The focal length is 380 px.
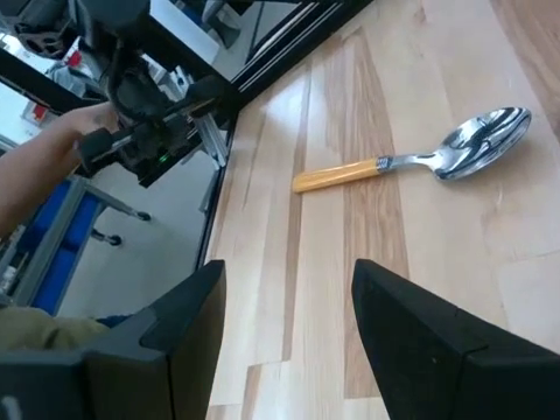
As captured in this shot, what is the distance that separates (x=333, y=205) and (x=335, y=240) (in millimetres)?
33

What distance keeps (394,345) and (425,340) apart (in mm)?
13

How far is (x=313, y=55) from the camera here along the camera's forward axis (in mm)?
465

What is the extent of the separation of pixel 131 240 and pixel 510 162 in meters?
2.724

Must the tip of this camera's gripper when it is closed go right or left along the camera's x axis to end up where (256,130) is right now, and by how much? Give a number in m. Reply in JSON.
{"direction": "left", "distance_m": 0.034}

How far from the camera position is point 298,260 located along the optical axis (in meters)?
0.295

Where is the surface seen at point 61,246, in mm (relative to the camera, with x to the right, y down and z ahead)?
(-1360, 228, 2251)

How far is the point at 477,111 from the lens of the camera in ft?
0.800

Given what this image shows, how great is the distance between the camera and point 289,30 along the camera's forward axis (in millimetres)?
485

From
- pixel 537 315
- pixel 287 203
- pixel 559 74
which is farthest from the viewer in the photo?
pixel 287 203

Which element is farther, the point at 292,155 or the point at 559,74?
the point at 292,155

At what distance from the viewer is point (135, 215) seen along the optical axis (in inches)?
106.21

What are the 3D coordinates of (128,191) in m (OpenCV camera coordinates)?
(-1.307, -0.156, 3.182)

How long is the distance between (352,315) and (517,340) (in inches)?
6.80

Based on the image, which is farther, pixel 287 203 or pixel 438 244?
pixel 287 203

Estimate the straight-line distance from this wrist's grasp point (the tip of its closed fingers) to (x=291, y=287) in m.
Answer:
0.180

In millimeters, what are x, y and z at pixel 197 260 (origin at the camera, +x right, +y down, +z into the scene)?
(-93, 57, 421)

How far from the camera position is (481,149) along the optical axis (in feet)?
0.674

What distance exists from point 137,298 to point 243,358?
2009 millimetres

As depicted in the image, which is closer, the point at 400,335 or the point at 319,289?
the point at 400,335

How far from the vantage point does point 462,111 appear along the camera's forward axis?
25.2 cm

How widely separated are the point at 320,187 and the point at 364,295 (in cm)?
22.2

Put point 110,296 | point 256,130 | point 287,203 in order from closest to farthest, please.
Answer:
point 287,203
point 256,130
point 110,296

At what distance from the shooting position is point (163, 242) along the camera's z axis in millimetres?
2226

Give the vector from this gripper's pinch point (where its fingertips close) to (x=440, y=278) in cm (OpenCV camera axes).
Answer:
(8.2, 1.7, 9.7)

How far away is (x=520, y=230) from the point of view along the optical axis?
189mm

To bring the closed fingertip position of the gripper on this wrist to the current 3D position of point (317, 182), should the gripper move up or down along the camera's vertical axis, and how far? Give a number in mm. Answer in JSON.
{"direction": "up", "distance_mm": 42}
